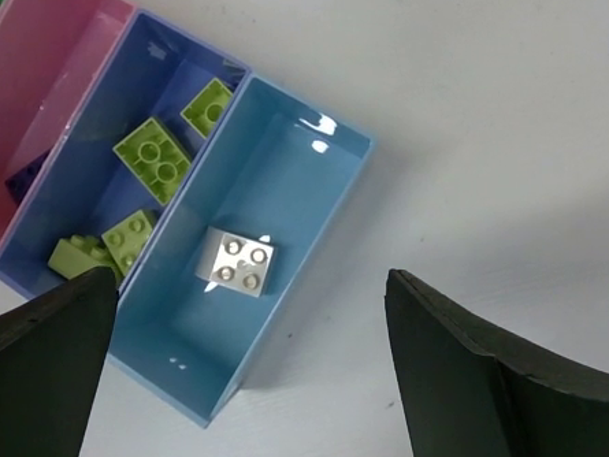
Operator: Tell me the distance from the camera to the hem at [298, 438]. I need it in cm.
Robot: I can't spot any hem.
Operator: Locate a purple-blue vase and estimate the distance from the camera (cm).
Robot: This photo doesn't show any purple-blue vase.
